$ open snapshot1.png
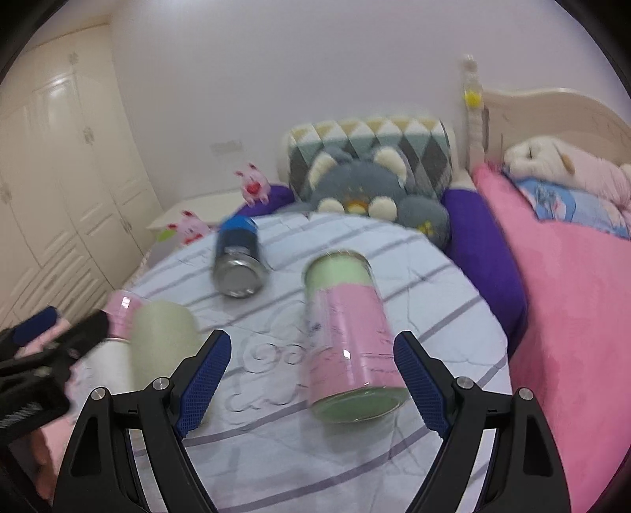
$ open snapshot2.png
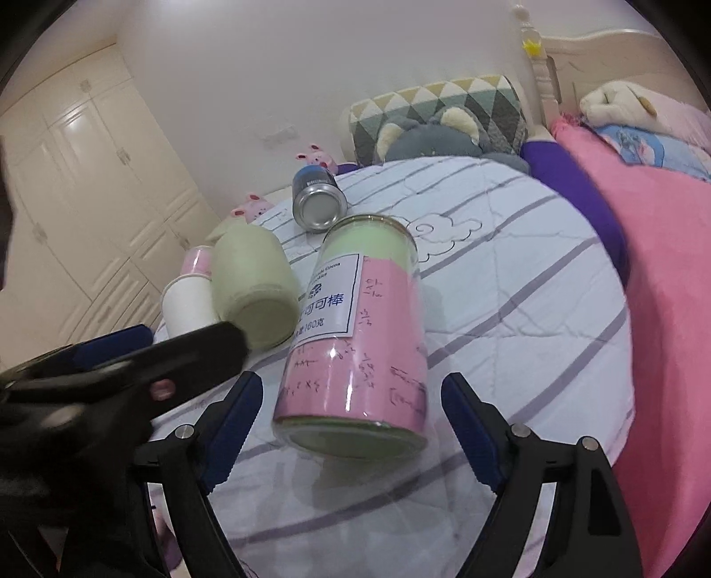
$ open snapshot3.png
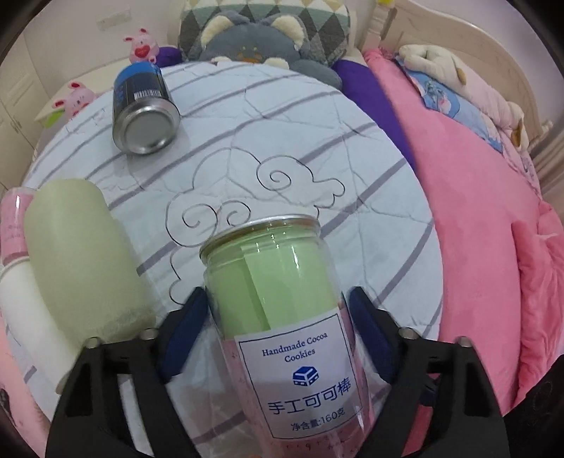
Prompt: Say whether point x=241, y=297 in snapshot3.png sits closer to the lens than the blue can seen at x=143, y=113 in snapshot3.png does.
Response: yes

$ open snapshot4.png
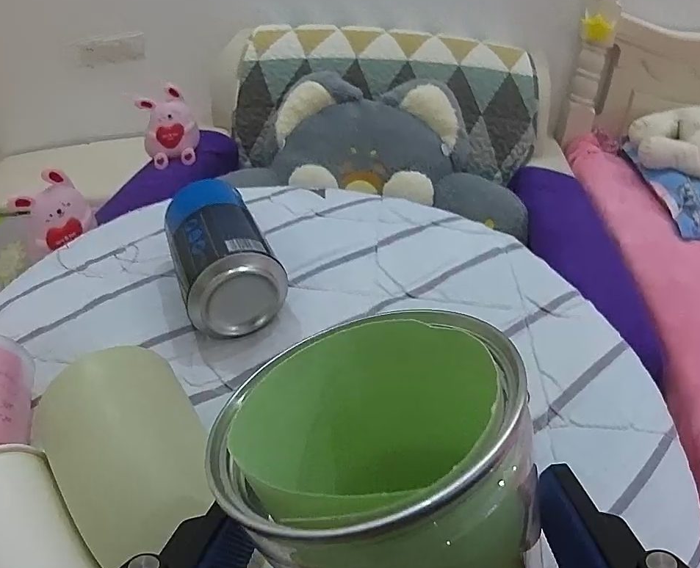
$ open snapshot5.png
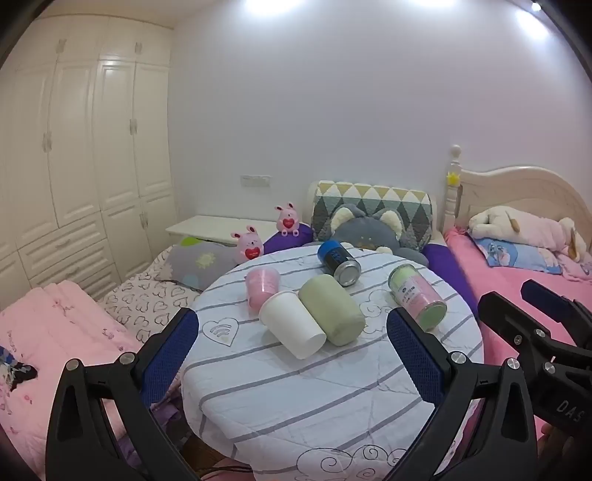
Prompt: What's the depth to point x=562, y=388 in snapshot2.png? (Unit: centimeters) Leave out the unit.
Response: 10.3

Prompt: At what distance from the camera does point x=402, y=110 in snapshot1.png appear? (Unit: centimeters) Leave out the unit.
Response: 80.8

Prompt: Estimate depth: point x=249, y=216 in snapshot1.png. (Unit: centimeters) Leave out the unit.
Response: 82.2

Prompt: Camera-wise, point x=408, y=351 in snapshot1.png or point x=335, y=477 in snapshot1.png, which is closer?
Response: point x=408, y=351 in snapshot1.png

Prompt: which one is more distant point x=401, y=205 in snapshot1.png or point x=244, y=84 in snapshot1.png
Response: point x=244, y=84 in snapshot1.png

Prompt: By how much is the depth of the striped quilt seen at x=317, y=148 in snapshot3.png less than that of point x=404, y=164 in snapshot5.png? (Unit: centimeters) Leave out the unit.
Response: 93.8

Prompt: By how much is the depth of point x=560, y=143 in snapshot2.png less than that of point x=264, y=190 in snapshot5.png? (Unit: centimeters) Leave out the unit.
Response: 97.6

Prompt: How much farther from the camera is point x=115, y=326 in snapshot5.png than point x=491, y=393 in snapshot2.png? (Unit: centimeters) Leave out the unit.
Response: 51.8

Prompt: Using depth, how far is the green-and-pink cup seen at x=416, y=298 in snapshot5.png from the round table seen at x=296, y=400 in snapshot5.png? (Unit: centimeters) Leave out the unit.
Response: 24.4

